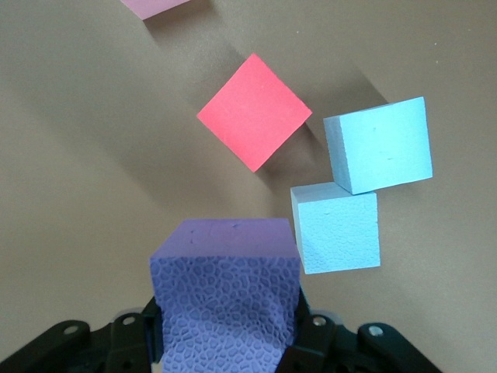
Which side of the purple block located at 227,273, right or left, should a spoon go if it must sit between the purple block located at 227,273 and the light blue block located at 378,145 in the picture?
right

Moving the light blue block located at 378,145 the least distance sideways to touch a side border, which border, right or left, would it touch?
right

